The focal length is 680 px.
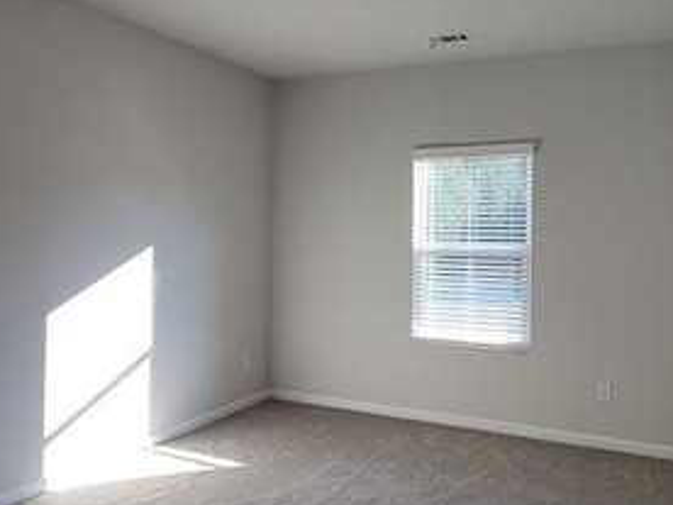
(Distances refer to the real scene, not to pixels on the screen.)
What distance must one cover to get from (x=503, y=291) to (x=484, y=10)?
1981 mm

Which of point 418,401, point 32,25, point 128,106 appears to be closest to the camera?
point 32,25

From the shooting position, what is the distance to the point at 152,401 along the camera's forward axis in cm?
446

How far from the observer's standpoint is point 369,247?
5.22 metres

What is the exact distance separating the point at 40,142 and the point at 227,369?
2319 millimetres

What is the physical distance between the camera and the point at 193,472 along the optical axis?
158 inches

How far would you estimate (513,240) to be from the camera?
4.75 metres

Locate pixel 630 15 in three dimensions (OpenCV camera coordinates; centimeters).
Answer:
(168, -135, 376)

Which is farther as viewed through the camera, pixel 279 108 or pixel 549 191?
pixel 279 108

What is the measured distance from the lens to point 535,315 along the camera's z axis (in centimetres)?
467

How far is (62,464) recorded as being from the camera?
12.5 feet

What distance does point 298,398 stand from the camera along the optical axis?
5588 millimetres

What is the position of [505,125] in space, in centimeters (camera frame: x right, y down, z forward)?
(120, -90, 471)

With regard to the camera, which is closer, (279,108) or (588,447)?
(588,447)

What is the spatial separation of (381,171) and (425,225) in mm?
531

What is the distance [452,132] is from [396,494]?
2.53m

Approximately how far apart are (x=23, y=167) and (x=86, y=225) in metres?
0.53

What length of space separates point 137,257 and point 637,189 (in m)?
3.23

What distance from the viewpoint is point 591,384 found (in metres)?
4.50

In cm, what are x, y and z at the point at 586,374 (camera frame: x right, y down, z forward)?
(167, 81, 451)

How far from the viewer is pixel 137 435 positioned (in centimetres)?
436

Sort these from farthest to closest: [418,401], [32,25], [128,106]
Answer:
1. [418,401]
2. [128,106]
3. [32,25]
